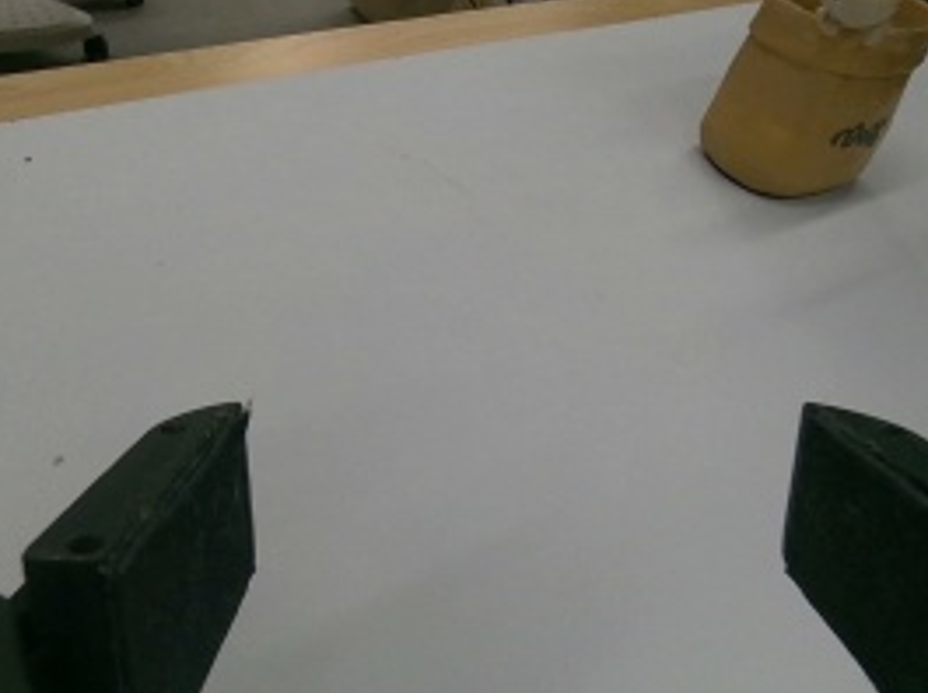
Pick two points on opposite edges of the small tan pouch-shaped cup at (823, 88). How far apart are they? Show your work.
Real span ≈ 7.0 cm
Opposite edges: (745, 49), (886, 120)
Apparent span = sqrt((886 - 745)^2 + (120 - 49)^2) = 158 px
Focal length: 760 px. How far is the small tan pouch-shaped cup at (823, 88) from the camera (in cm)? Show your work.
Distance from the camera = focal length * real span / apparent span = 760 * 7.0 / 158 = 33.7 cm
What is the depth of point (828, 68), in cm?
31.6
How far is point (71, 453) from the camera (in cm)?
22.3
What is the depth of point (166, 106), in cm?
36.8
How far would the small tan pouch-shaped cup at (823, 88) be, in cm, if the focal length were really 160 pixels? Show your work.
Distance from the camera = focal length * real span / apparent span = 160 * 7.0 / 158 = 7.1 cm
